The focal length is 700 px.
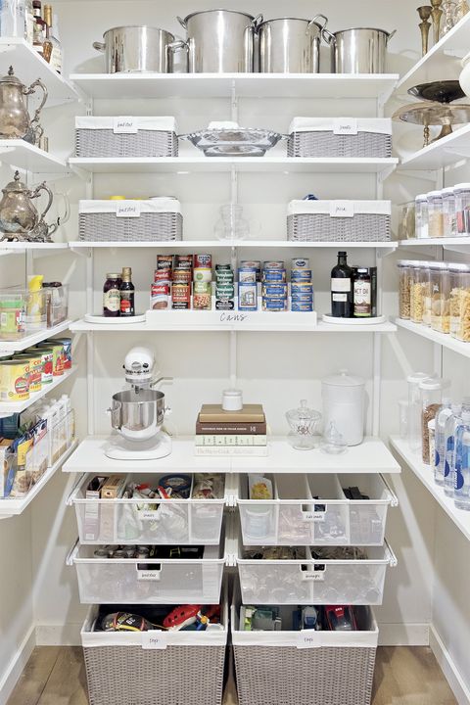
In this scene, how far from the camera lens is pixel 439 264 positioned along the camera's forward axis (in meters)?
2.16

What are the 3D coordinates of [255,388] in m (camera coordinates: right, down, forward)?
(0.08, 0.14, 2.83)

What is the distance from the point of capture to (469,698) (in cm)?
238

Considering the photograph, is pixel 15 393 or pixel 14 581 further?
pixel 14 581

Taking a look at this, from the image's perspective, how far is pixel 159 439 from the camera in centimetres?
260

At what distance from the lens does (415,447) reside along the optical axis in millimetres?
2551

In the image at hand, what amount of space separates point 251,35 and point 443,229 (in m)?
1.03

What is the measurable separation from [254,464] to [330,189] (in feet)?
3.67

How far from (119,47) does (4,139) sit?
2.15ft

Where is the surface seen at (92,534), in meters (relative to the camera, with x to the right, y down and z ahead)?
(-0.49, 0.63, 2.43)

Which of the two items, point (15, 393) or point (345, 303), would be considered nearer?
point (15, 393)

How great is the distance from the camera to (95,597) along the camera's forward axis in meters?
2.44

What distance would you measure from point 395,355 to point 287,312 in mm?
554

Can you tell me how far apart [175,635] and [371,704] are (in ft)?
2.47

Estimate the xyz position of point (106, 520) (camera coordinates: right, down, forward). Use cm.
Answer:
(-45, 58, 243)

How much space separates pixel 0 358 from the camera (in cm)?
231

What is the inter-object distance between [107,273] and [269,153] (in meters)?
0.80

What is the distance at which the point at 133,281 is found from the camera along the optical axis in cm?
280

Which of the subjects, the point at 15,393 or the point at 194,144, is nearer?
the point at 15,393

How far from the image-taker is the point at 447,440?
204 cm

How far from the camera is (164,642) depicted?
2.39 meters
